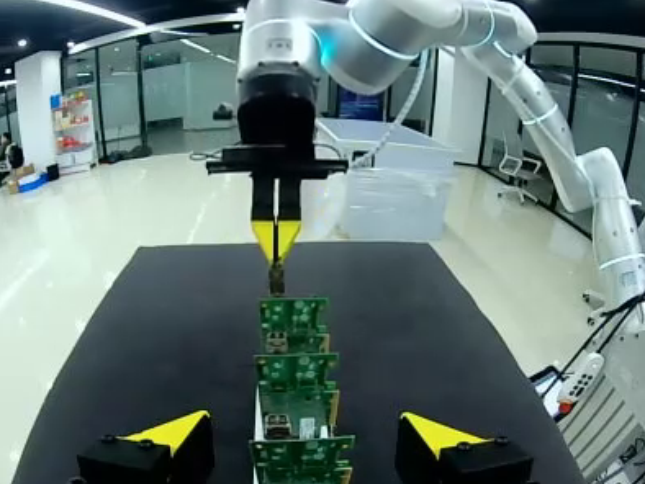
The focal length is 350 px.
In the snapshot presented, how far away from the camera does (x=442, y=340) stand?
495 mm

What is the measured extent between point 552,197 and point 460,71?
2.41 metres

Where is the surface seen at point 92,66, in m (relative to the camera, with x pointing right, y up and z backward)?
(-3.871, 3.223, -4.416)

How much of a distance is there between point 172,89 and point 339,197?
13.521 ft

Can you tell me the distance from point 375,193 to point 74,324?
7.056 ft

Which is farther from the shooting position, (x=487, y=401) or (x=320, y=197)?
(x=320, y=197)

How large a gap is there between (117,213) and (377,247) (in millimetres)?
3139

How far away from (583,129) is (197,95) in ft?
18.52

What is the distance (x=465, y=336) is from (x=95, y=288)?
7.218ft

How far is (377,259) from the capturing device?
2.393ft

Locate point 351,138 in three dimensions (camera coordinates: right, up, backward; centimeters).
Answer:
(21.2, 77.6, -248.0)

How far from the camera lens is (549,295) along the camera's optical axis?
211.1 cm

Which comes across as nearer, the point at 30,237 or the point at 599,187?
the point at 599,187

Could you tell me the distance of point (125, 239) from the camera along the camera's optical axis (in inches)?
98.50

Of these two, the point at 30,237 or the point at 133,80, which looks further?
the point at 133,80

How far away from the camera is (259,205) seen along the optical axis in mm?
316

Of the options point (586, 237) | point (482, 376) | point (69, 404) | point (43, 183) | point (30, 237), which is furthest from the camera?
point (43, 183)

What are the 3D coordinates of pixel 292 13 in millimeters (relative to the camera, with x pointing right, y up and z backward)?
(-33, 271, -340)

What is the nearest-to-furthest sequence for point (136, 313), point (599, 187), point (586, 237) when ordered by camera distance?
point (136, 313)
point (599, 187)
point (586, 237)

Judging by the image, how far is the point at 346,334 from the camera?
0.50 meters

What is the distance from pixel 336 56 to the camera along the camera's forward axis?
38.8cm

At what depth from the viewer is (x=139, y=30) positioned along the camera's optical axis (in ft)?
14.33

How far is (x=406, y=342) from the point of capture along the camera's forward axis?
0.49 metres
